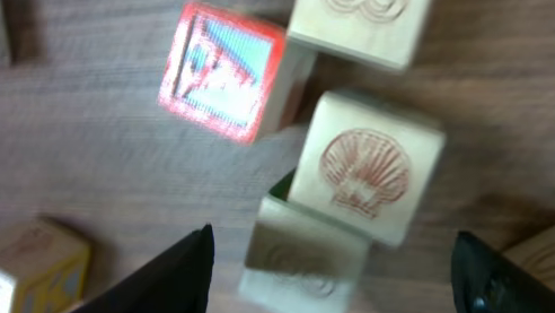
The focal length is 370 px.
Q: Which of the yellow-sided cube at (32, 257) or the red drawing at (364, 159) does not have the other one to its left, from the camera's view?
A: The yellow-sided cube.
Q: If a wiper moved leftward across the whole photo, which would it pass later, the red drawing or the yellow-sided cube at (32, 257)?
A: The yellow-sided cube.
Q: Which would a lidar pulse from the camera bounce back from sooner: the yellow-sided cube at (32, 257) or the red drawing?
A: The red drawing.
